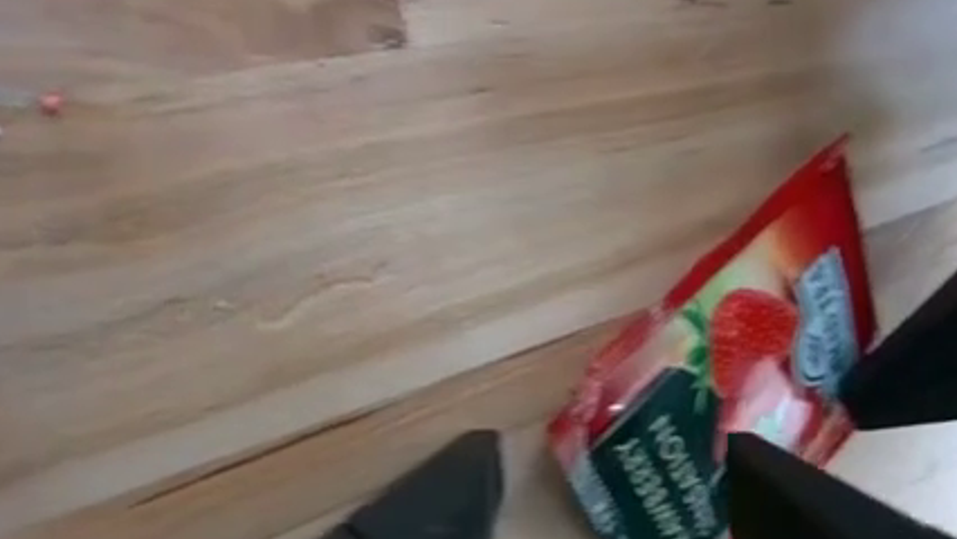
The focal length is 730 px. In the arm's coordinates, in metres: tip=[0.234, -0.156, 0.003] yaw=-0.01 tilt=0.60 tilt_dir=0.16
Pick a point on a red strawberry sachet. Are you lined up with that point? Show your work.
Red strawberry sachet: pixel (724, 364)
Where the gripper would land, going straight down: (607, 461)
Offset right in the picture ≈ 0.024 m
Offset up in the picture ≈ 0.011 m
Picture right, in the arm's axes = (cos(yaw), sin(yaw)) = (cos(-0.01), sin(-0.01)) = (1.000, -0.010)
Picture up, in the arm's axes = (-sin(yaw), cos(yaw)) = (0.010, 1.000)
Move = offset right * picture right + offset up * picture up = 0.024 * (1.000, -0.010) + 0.011 * (0.010, 1.000) = (0.024, 0.011) m
Target = tip + move = (0.234, -0.156) + (0.024, 0.011) = (0.258, -0.145) m
Distance to move = sqrt(0.024^2 + 0.011^2) = 0.026 m
Lined up (within 0.02 m)? 0.026 >= 0.02, so no
